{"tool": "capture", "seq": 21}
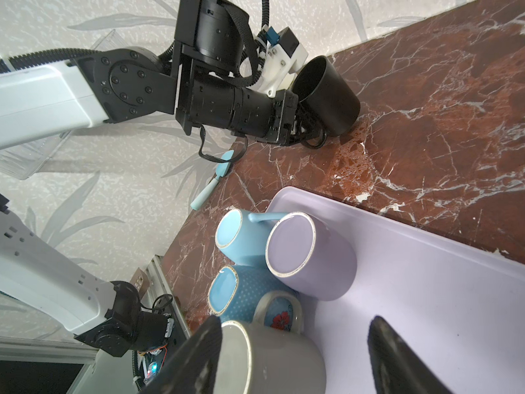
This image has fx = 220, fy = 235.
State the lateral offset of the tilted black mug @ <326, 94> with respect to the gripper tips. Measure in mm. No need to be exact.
right by 57

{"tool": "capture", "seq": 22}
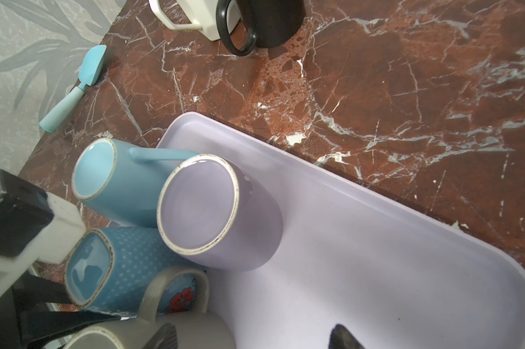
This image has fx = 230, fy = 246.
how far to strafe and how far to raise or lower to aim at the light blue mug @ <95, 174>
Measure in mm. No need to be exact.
left by 132 and up by 17

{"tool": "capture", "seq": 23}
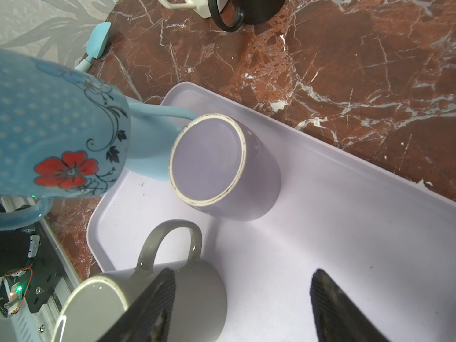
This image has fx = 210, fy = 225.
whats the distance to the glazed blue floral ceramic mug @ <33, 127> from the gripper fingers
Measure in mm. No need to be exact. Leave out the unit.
133

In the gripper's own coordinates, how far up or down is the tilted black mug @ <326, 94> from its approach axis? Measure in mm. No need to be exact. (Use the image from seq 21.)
up by 69

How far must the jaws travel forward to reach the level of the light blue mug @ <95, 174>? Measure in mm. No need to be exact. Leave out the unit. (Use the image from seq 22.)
133

